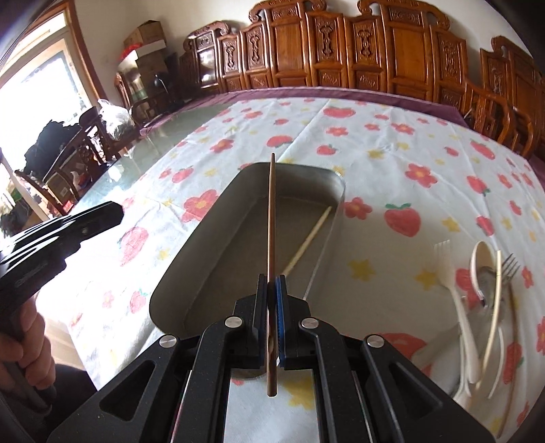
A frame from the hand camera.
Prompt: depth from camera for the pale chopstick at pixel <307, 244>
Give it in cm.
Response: Approx. 22.0 centimeters

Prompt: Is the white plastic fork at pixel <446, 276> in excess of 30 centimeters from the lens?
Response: No

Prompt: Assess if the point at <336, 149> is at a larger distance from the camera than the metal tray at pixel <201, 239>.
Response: Yes

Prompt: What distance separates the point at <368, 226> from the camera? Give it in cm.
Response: Approx. 21.9 centimeters

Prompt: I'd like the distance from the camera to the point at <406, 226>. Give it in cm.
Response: Approx. 20.8 centimeters

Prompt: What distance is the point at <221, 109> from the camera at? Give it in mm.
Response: Approx. 628 millimeters

